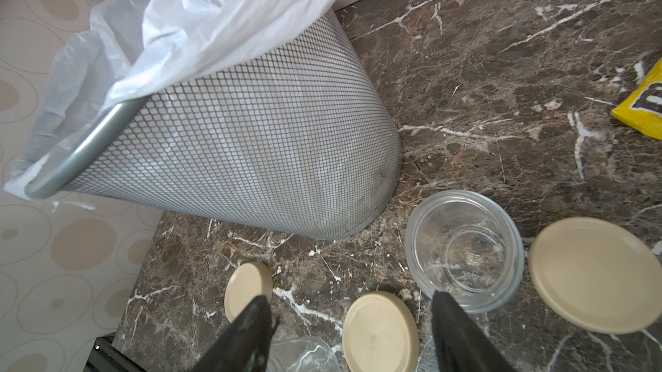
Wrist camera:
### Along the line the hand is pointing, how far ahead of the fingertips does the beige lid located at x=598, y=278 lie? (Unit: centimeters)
8.2 cm.

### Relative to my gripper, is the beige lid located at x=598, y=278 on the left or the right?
Right.

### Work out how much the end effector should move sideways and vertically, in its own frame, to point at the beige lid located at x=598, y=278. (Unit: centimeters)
19.5 cm right, 8.0 cm down.

